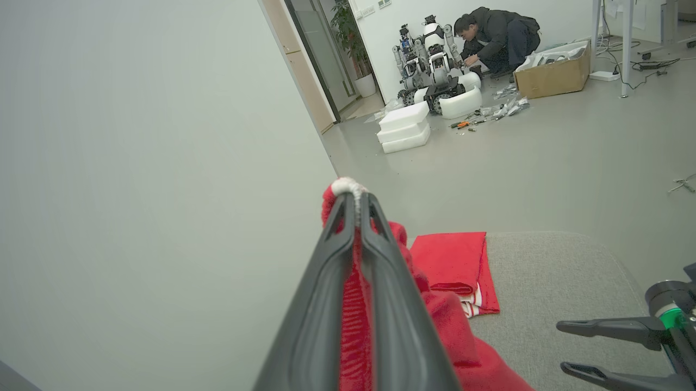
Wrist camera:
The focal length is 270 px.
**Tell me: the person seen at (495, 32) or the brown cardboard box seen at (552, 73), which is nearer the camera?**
The brown cardboard box

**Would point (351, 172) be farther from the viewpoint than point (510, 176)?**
Yes

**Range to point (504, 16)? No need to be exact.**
2.5 m

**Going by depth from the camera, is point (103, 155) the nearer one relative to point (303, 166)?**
Yes

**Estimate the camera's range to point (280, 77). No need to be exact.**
0.9 m

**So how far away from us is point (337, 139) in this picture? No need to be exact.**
3.3 m

